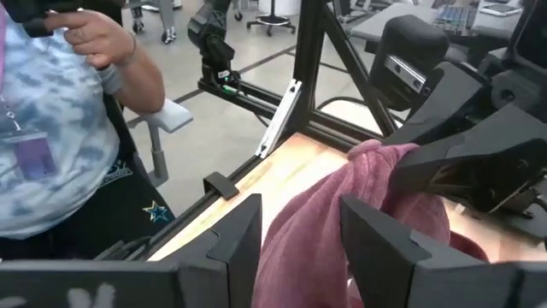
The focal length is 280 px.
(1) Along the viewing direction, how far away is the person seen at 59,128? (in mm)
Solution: about 599 millimetres
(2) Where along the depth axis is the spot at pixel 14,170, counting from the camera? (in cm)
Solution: about 56.8 centimetres
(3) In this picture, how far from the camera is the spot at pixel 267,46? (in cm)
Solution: about 308.9 centimetres
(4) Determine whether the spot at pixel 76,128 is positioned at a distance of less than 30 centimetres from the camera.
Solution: no
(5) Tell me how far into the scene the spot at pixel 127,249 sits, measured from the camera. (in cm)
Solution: about 32.5 centimetres
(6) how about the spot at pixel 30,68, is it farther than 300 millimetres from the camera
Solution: yes
